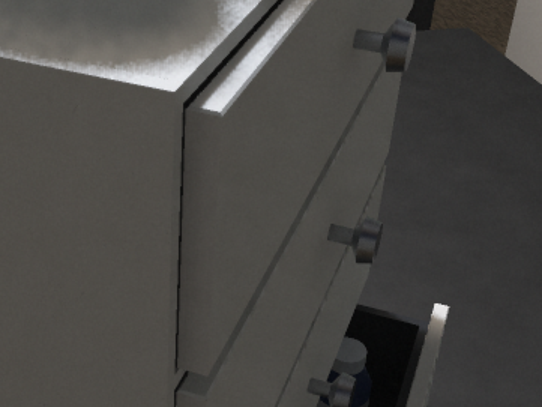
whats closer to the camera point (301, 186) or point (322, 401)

point (301, 186)

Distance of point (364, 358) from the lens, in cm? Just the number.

74.9

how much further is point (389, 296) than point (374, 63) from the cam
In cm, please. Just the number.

43.1

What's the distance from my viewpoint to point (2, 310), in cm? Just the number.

34.9

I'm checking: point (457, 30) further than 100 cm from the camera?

yes

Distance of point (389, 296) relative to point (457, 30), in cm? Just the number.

78.3

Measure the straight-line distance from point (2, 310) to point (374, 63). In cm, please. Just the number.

30.4

